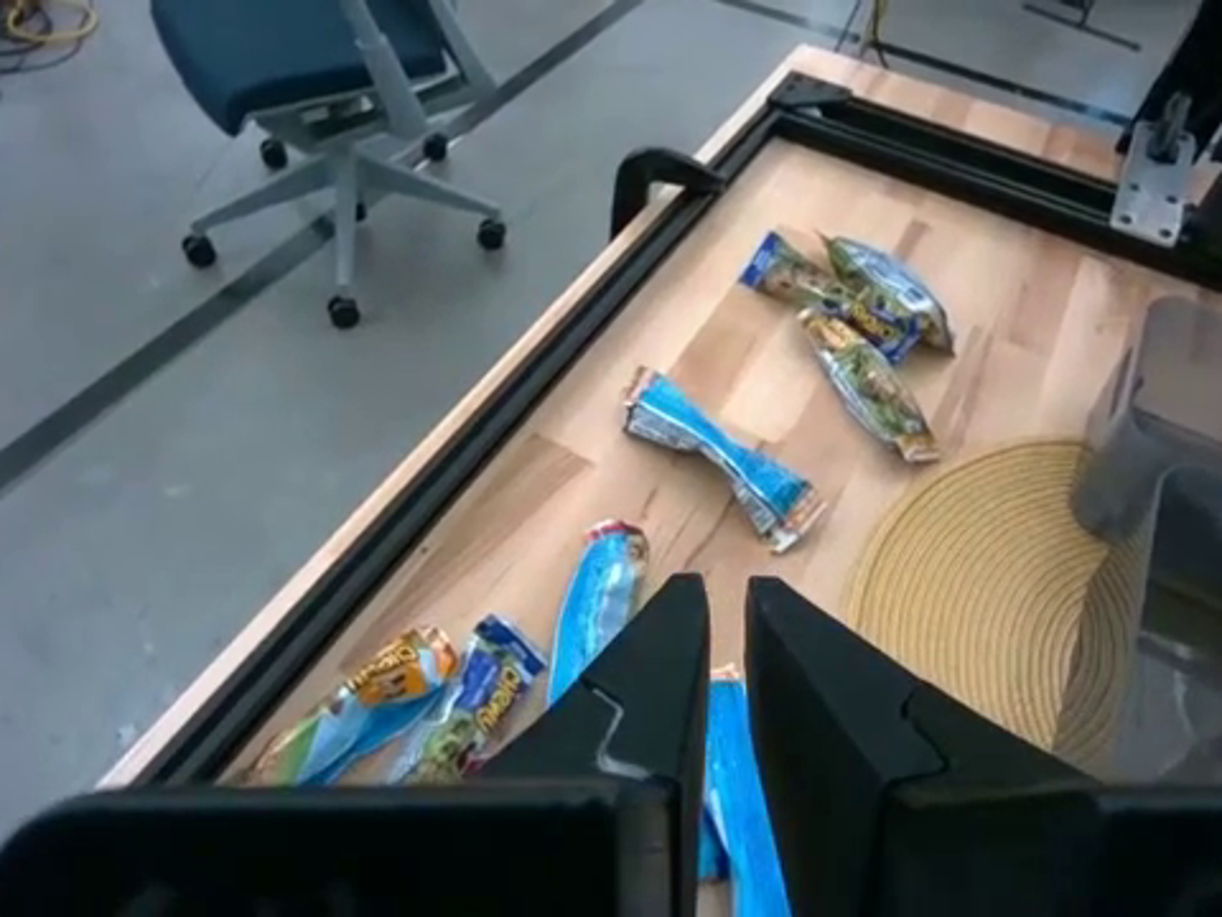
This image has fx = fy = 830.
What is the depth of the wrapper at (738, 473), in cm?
48.2
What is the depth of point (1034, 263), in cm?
63.2
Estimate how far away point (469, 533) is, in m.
0.44
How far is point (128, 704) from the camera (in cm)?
119.7
